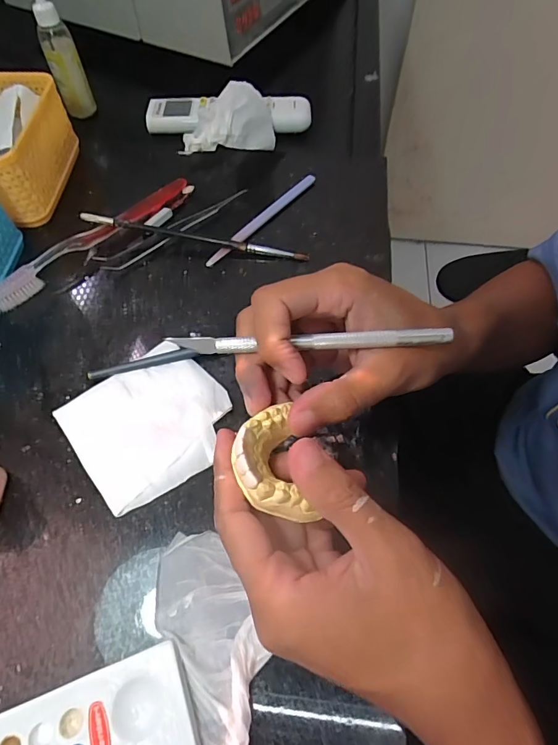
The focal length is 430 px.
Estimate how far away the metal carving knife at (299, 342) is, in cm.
21.1
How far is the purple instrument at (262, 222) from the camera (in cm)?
37.5
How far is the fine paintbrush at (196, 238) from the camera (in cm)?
35.4
